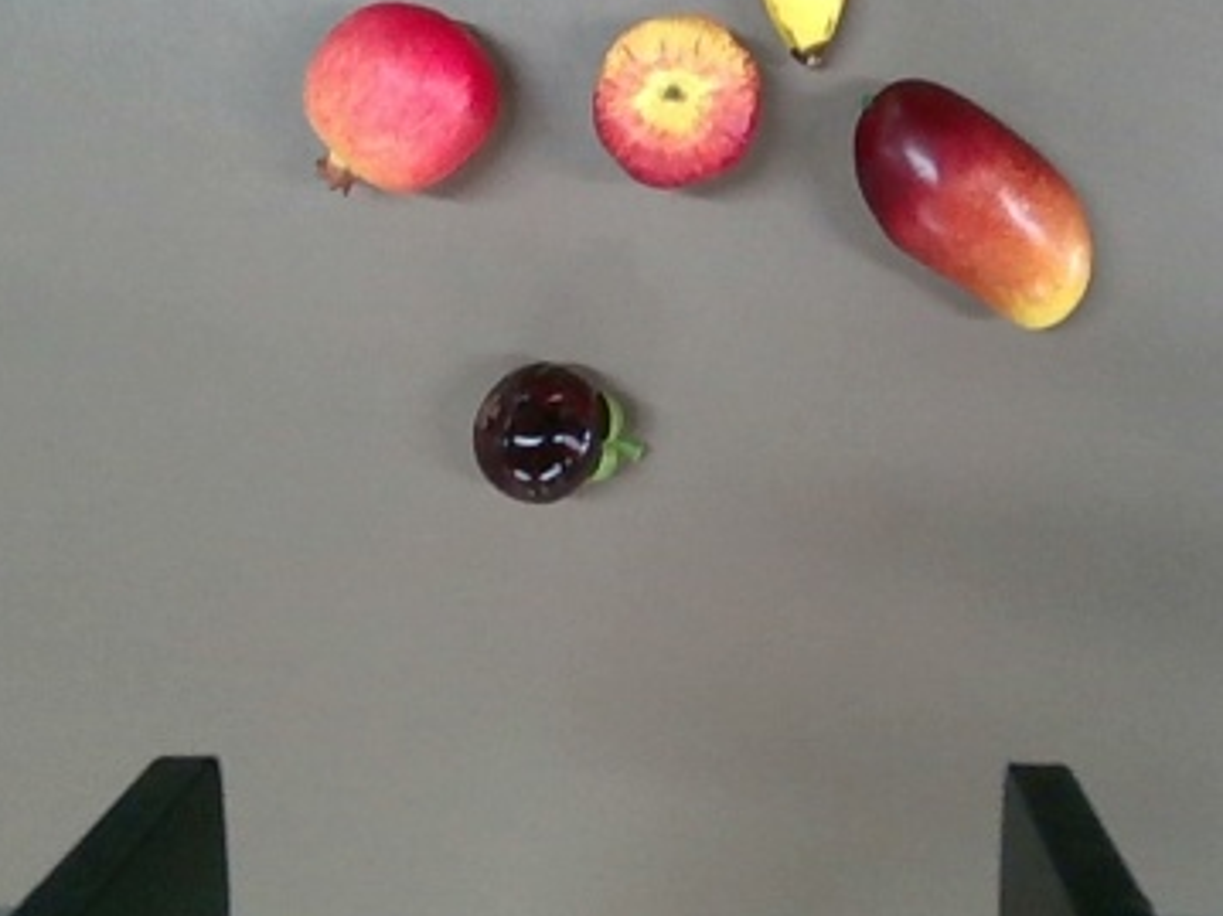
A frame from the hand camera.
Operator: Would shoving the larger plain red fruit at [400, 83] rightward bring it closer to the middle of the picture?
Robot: Yes
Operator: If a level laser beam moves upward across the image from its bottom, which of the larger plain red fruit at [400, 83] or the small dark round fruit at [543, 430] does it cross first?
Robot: The small dark round fruit
